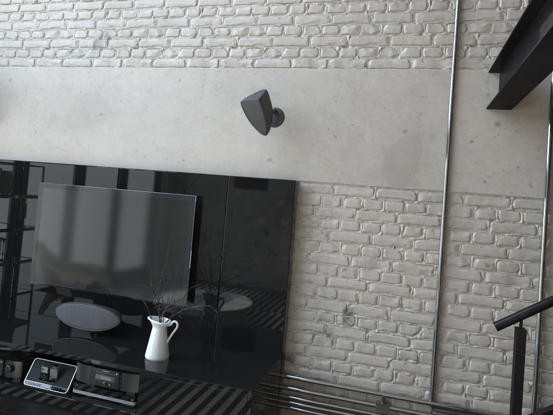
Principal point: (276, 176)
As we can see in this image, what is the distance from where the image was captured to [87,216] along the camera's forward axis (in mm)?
3542

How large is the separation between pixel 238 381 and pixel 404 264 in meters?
1.25

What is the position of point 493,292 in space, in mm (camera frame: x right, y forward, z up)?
(1330, 2924, -707)

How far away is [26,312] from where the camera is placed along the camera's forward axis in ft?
12.2

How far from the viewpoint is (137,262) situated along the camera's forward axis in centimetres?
341

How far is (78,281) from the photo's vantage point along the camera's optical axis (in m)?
3.53

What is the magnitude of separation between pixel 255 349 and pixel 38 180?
7.00 ft

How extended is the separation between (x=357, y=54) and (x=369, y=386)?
219 centimetres

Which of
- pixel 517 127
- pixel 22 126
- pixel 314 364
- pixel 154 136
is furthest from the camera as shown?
pixel 22 126

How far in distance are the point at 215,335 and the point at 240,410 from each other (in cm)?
76

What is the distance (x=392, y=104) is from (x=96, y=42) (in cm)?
235

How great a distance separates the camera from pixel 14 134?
3957 millimetres

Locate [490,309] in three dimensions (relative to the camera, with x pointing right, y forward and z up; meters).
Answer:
(1.31, 2.93, -0.81)

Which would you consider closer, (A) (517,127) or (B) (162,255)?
(A) (517,127)

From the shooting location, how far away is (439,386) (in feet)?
9.77

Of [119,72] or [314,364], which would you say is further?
[119,72]

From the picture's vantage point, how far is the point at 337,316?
317 centimetres

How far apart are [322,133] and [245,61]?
78 cm

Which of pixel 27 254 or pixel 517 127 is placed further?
pixel 27 254

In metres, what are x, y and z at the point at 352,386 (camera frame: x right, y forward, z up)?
(0.49, 3.09, -1.36)

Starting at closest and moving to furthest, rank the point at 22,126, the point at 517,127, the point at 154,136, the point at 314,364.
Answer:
the point at 517,127
the point at 314,364
the point at 154,136
the point at 22,126

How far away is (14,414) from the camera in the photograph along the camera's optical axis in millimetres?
2971

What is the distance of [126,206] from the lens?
3459mm
